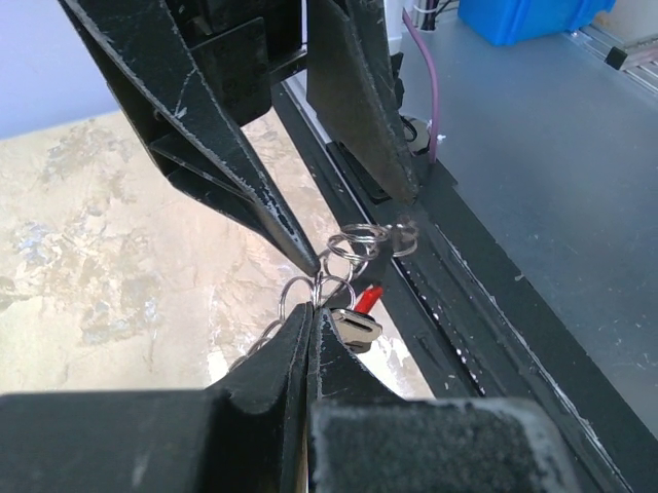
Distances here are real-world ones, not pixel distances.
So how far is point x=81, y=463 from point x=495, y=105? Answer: 67.1cm
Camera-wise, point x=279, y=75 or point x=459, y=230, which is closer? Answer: point x=279, y=75
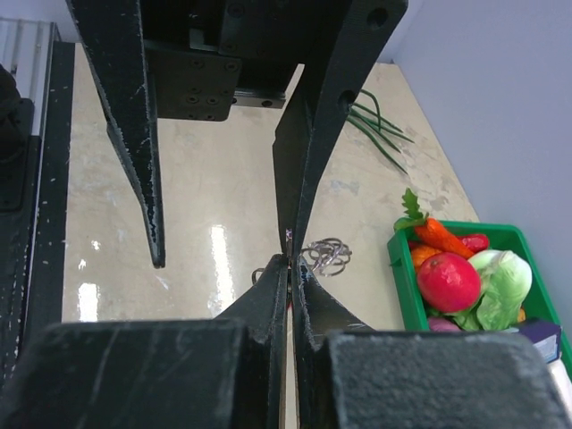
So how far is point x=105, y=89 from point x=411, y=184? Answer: 63.7cm
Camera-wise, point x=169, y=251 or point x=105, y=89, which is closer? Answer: point x=105, y=89
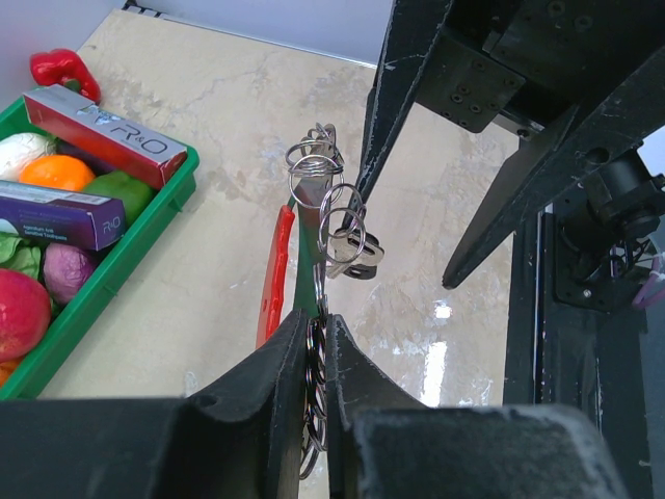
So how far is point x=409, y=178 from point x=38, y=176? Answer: 45.2cm
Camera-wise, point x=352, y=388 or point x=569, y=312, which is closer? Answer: point x=352, y=388
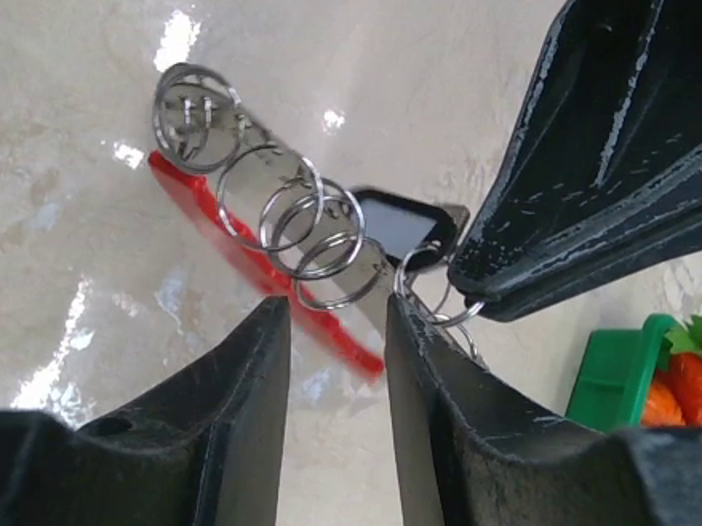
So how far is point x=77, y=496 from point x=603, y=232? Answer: 11.5cm
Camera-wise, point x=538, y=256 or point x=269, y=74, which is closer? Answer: point x=538, y=256
